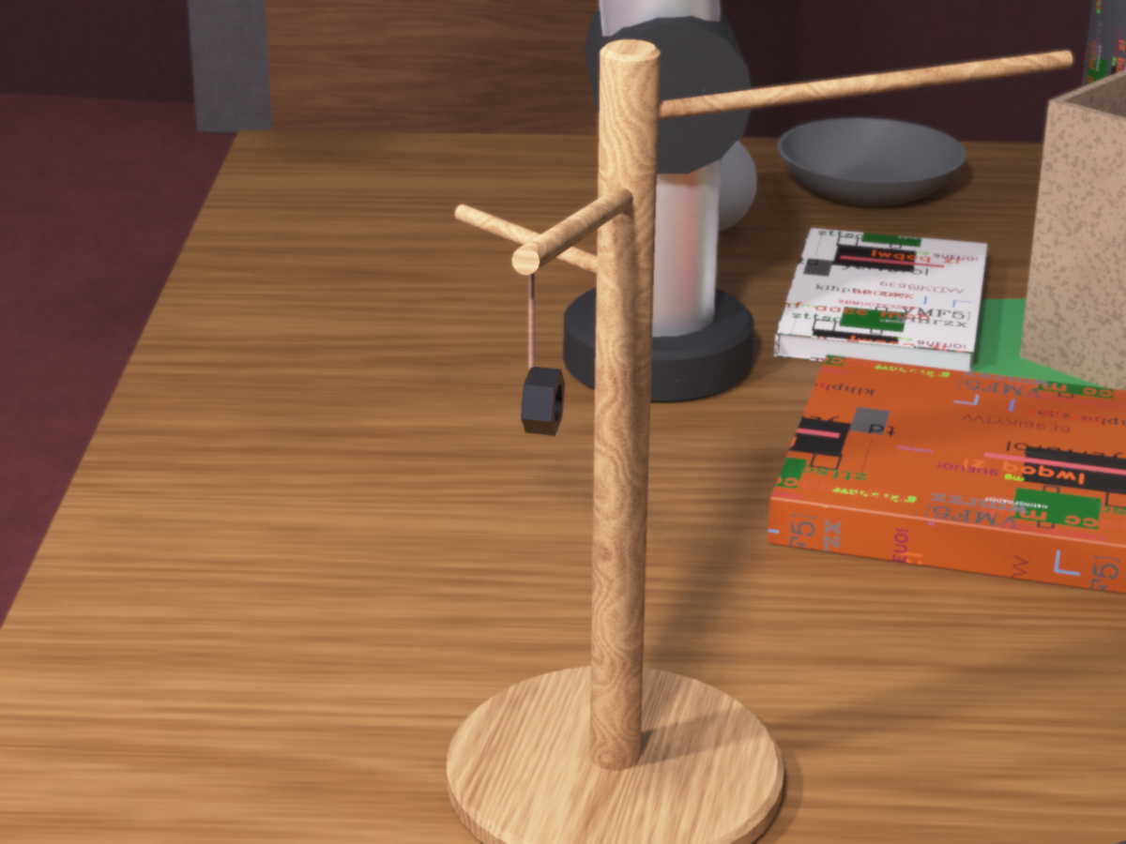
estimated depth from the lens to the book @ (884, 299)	142 centimeters
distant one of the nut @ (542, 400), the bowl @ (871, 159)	The bowl
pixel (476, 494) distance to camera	122 centimeters
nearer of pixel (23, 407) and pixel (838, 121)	Pixel (838, 121)
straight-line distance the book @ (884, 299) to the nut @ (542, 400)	75 centimeters
